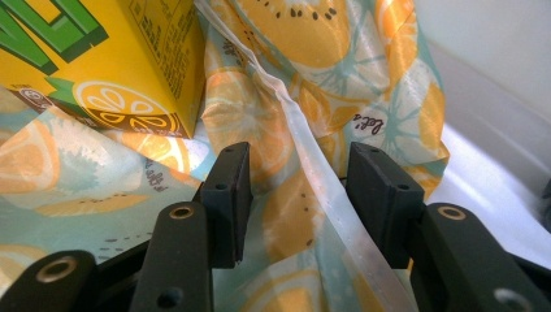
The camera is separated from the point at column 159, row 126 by 4 inches.
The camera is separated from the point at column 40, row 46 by 3 inches.
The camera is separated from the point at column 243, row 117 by 4 inches.
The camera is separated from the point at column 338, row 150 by 4 inches.
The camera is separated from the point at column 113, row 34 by 3 inches.
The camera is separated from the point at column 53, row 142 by 4 inches.
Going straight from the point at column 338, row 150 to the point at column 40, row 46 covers 4 inches.
